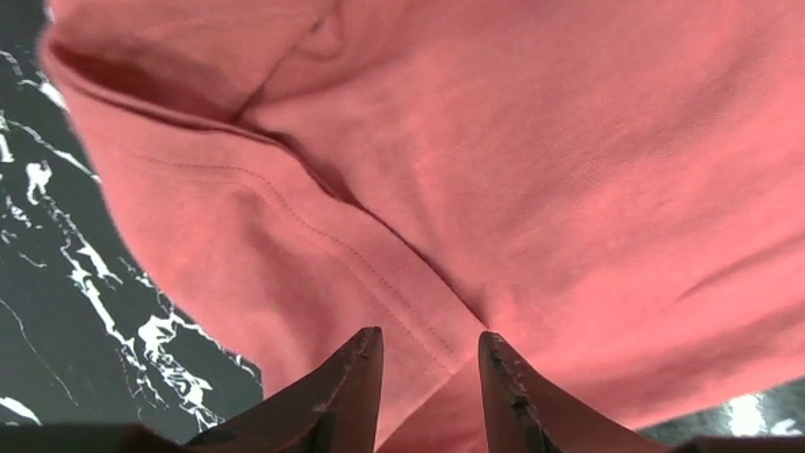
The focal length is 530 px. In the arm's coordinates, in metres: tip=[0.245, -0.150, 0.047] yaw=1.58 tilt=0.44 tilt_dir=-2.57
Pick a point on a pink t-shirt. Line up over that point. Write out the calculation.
Pink t-shirt: at (590, 151)
Going straight down, the gripper lands at: (453, 292)
Gap right in the image ≈ 0.037 m
Gap up in the image ≈ 0.049 m
Image right, in the arm's axes = (cos(yaw), sin(yaw)) = (cos(1.58), sin(1.58)) = (-0.009, 1.000)
Image up, in the arm's axes = (-sin(yaw), cos(yaw)) = (-1.000, -0.009)
Move = gap right × image right + gap up × image up = 0.037 × (-0.009, 1.000) + 0.049 × (-1.000, -0.009) = (-0.049, 0.037) m
New position = tip + move = (0.245, -0.150) + (-0.049, 0.037) = (0.196, -0.113) m
Distance to move = √((-0.049)² + 0.037²) = 0.061 m
Lined up before the move (within 0.02 m)? 0.061 ≥ 0.02, so no
